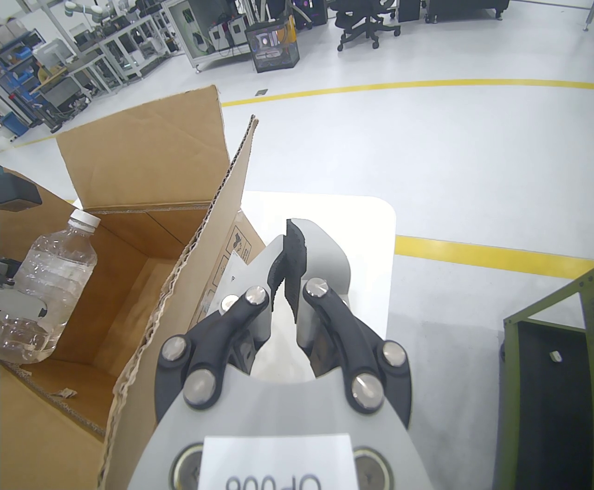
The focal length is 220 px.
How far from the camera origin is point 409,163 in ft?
3.974

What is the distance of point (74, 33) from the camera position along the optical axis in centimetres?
338.9

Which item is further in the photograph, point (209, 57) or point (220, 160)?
point (209, 57)

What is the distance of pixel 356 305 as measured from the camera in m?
0.315

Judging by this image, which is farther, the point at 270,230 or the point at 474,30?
the point at 474,30

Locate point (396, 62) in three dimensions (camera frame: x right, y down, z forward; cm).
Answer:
(99.3, -158.4, 187.2)

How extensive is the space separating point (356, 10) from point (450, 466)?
3.423 meters

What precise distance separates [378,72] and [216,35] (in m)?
2.247

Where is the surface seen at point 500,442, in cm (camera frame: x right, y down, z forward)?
(64.2, 60.3, 56.2)

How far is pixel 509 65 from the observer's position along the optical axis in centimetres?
148.9

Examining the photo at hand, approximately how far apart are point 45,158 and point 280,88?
3504 mm

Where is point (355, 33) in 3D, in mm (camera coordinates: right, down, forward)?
(757, -2207, 2233)

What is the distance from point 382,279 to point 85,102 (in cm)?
581.9

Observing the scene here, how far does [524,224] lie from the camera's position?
0.870 metres

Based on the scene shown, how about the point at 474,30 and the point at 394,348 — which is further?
the point at 474,30

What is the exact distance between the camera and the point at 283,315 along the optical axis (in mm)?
338

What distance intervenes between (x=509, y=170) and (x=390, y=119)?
0.761 metres

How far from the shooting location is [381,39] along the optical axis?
7.301ft

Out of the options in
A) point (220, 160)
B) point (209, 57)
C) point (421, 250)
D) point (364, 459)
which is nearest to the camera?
point (364, 459)

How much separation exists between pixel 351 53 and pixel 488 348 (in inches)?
108.01

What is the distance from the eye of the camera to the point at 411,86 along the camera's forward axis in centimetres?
161.5

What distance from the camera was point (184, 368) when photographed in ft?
0.217

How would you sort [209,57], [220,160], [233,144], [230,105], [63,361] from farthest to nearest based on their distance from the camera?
[209,57] > [230,105] > [233,144] > [63,361] > [220,160]
